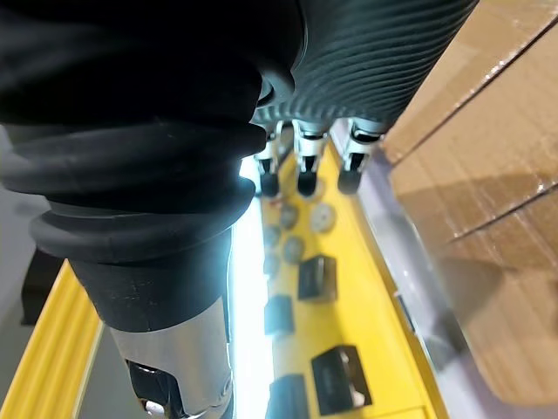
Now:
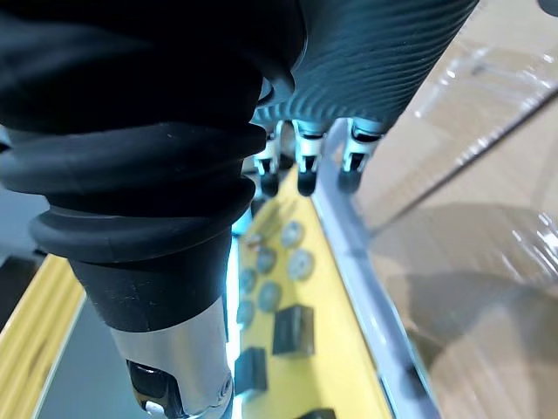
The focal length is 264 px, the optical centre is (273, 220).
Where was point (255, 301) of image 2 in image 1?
[280, 254]
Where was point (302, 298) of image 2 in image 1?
[324, 249]
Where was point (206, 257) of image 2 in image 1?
on the gripper
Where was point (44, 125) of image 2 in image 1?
on the gripper
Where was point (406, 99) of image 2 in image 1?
on the gripper
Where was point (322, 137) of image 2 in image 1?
on the gripper
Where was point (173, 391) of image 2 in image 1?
on the gripper
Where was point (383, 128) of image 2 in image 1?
on the gripper
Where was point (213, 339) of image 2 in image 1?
on the gripper
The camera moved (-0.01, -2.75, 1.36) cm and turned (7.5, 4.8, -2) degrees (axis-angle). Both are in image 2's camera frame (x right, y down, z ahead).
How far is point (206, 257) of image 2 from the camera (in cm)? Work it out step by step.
Match in image 1: it moves with the camera, so can't triangulate
Depth ≈ 6.3 cm
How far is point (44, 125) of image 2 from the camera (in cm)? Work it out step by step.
Match in image 1: it moves with the camera, so can't triangulate
Depth ≈ 4.3 cm
